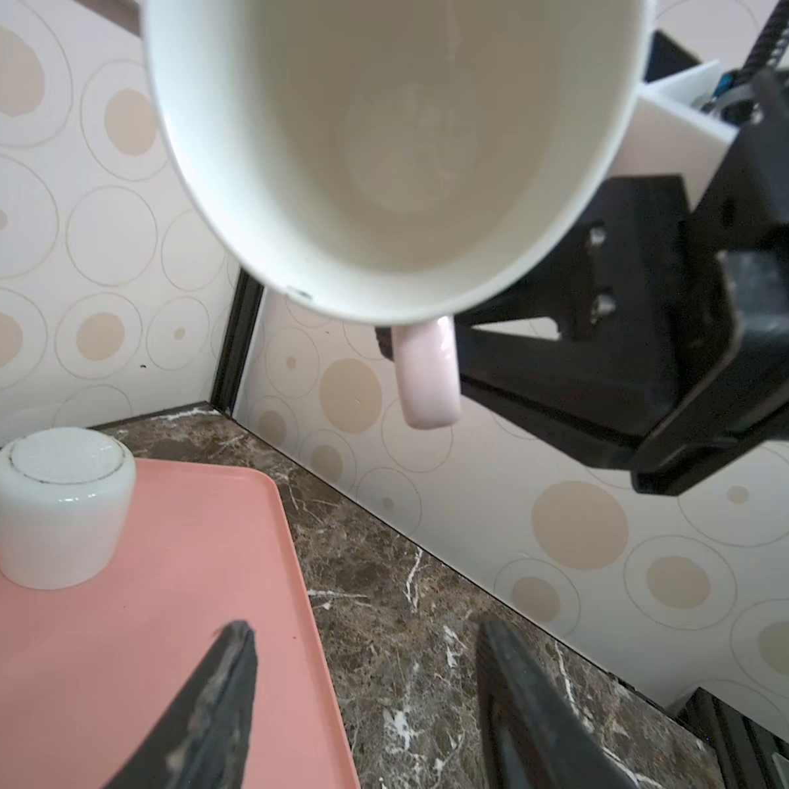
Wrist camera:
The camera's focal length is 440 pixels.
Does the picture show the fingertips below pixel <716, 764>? No
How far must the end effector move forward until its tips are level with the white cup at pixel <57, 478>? 195 millimeters
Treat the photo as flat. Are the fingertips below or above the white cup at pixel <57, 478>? Below
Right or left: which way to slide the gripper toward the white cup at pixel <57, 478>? Left
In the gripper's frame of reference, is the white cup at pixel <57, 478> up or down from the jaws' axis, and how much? 101 millimeters down
